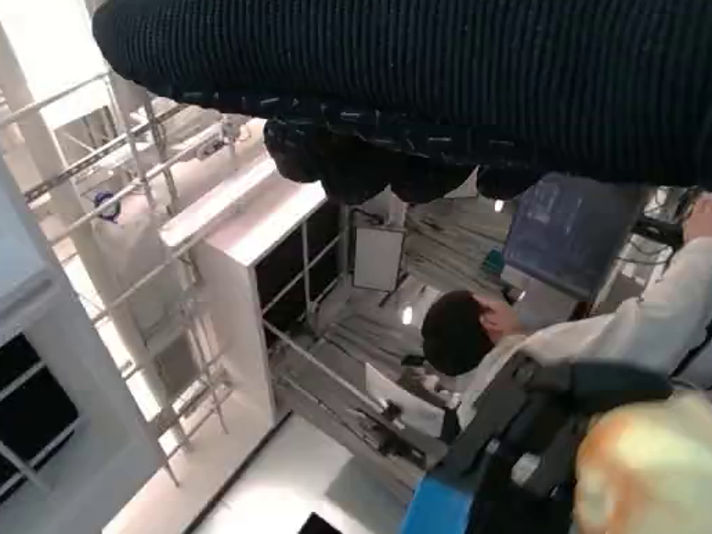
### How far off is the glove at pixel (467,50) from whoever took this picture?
6.9 cm

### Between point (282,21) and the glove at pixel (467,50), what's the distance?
2.6 cm

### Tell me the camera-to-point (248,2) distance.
7.8 cm

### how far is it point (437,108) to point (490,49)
1.0 cm

